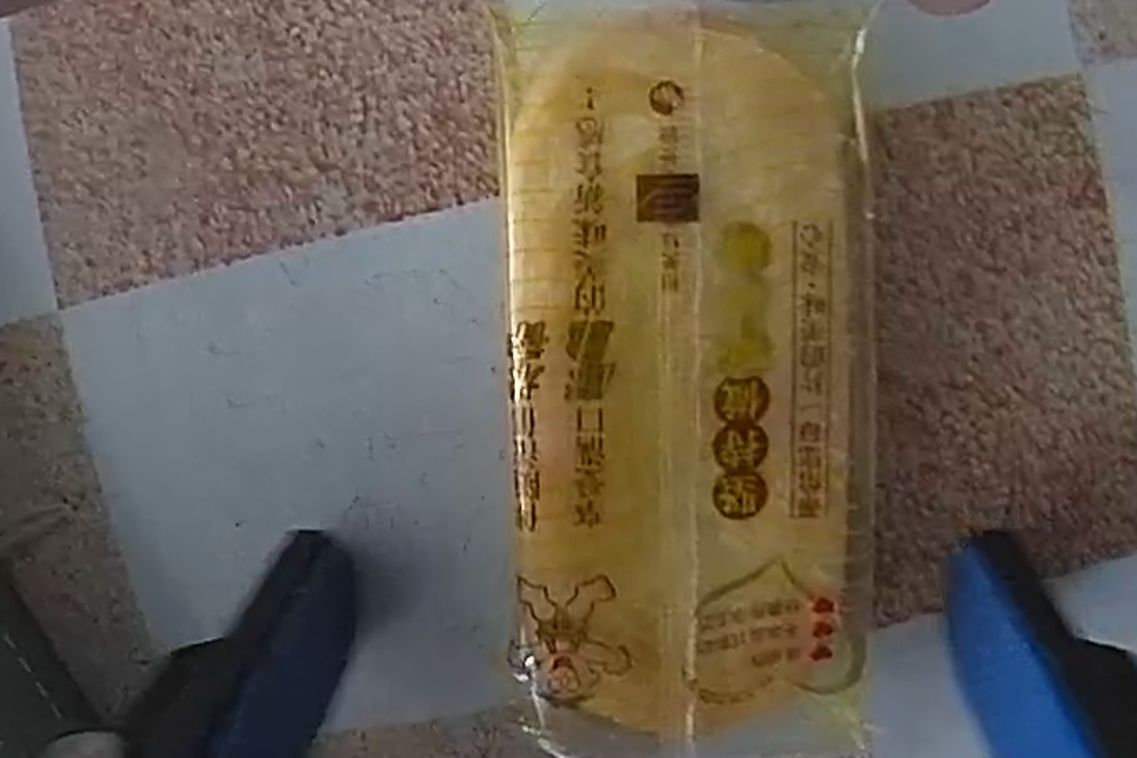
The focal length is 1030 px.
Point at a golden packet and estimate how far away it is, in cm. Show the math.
Position in the image: (688, 250)
Opposite edges: (511, 393), (866, 388)
Apparent size = √((866 - 511)² + (393 - 388)²) = 355 px
Physical size ≈ 3.8 cm
Depth = focal length · physical size / apparent size = 1030 · 3.8 / 355 = 11.0 cm
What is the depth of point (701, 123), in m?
0.106
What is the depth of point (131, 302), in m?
0.119
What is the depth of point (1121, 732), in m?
0.076
